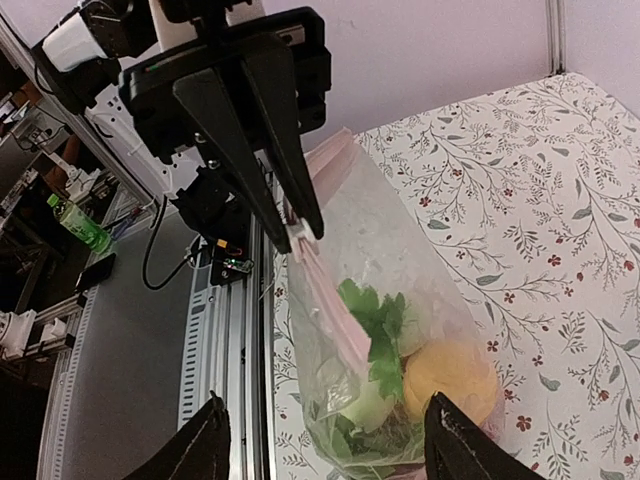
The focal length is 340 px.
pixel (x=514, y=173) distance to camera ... 45 cm
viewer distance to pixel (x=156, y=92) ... 12 cm
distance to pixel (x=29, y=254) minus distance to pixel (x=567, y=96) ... 214 cm
